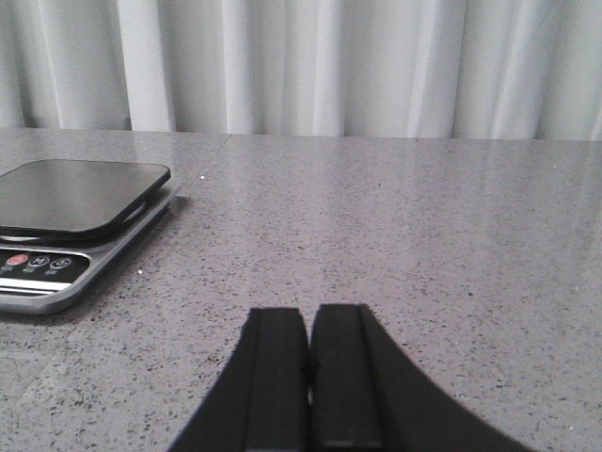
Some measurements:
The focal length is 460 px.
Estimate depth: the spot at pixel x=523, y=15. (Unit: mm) 611 mm.
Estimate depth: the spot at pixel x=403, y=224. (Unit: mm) 404 mm.
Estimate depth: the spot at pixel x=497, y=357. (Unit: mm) 249 mm.
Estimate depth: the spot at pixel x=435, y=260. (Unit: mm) 346 mm.
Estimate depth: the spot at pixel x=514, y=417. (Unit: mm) 213 mm.
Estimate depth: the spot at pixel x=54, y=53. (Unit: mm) 668 mm.
